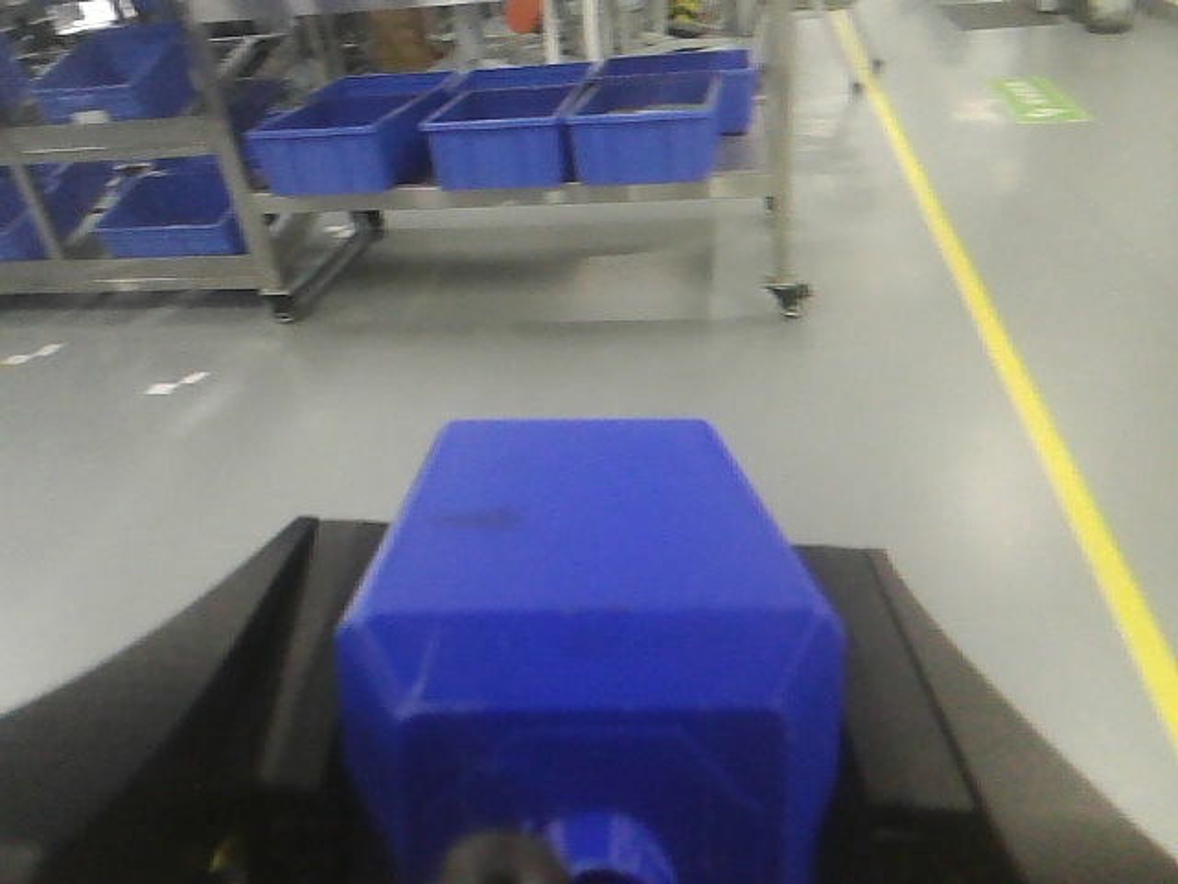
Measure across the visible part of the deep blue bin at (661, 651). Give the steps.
Physical size ≈ 4.2 cm
Opposite edges: (339, 651), (842, 651)
Size in pixels = 842 - 339 = 503 px
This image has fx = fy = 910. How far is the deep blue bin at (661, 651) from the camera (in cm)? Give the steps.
Distance from the camera = focal length × physical size / size in pixels = 910 × 4.2 / 503 = 7.6 cm
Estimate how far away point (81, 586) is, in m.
1.755
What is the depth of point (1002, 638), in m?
1.411
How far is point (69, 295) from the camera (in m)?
3.006
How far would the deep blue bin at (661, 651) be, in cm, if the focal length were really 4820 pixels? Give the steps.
Distance from the camera = focal length × physical size / size in pixels = 4820 × 4.2 / 503 = 40.2 cm
